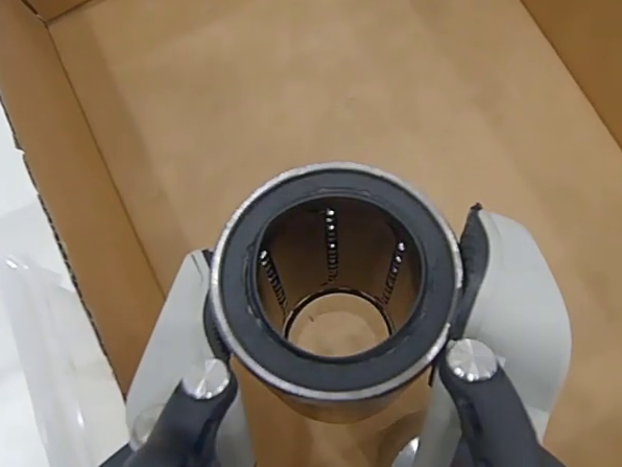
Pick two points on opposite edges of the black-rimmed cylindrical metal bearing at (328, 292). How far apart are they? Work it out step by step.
Actual size ≈ 5.1 cm
Edge pixels: (262, 380), (409, 188)
Size in pixels = √((409 - 262)² + (380 - 188)²) = 242 px
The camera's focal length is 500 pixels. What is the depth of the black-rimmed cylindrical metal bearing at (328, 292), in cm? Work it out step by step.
Depth = focal length × actual size / size in pixels = 500 × 5.1 / 242 = 10.5 cm
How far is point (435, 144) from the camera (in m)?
0.211
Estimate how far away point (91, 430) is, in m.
0.197
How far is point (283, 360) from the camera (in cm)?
9.8
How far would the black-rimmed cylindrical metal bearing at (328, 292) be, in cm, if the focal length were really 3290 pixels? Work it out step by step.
Depth = focal length × actual size / size in pixels = 3290 × 5.1 / 242 = 69.3 cm
